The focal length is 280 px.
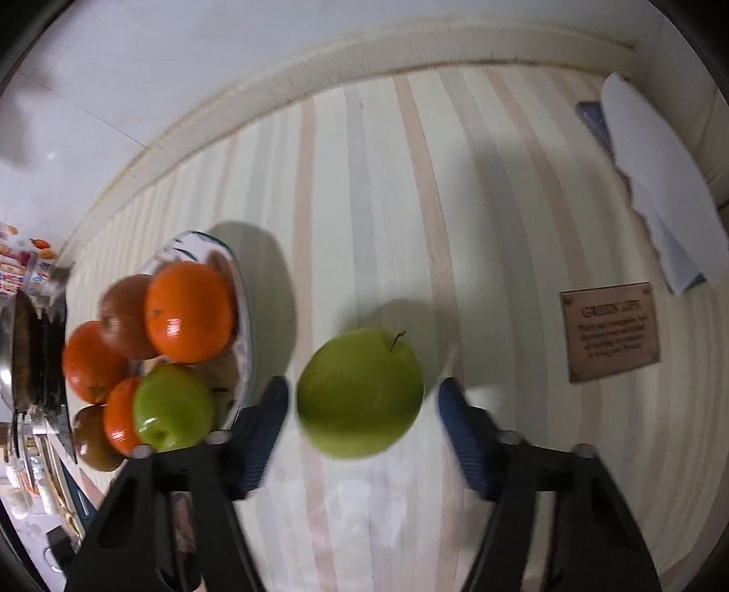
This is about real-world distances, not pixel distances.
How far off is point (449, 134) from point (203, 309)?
18.3cm

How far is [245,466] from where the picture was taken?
0.223 ft

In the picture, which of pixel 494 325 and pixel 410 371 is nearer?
pixel 410 371

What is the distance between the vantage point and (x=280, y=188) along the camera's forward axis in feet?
0.613

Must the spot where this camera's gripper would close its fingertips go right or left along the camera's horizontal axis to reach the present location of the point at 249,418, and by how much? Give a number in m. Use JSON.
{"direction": "left", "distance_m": 0.040}

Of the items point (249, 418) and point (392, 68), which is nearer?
point (249, 418)

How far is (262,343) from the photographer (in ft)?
0.558

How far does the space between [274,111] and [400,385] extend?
255mm

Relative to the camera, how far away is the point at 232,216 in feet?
0.651

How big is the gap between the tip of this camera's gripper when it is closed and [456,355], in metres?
0.049

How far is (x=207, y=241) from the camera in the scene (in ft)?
0.538

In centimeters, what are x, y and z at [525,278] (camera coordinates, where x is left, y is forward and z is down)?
(-8.6, 13.1, -1.7)

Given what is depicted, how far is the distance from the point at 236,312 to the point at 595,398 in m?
0.203

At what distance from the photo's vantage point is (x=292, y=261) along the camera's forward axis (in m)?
0.173

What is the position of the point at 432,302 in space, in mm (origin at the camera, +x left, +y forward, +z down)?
(-36, 144, -4)

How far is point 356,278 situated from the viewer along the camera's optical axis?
6.23 inches

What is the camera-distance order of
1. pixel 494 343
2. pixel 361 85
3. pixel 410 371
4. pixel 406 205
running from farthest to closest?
pixel 361 85, pixel 406 205, pixel 494 343, pixel 410 371

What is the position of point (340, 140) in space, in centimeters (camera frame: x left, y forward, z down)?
(1.7, 17.9, -12.4)

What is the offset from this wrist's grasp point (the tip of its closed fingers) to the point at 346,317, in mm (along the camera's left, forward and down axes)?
(11, 27, -32)

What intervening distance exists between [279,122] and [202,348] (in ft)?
0.661

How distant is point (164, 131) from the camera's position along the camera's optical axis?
19.8cm

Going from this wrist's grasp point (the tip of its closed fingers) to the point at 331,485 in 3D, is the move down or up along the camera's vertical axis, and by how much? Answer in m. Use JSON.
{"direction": "down", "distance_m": 0.068}

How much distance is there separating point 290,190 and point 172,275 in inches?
3.98

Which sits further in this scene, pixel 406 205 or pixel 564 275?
pixel 406 205

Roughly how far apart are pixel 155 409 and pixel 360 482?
0.120m

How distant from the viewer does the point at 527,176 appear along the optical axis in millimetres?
137

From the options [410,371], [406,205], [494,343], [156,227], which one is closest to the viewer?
[410,371]
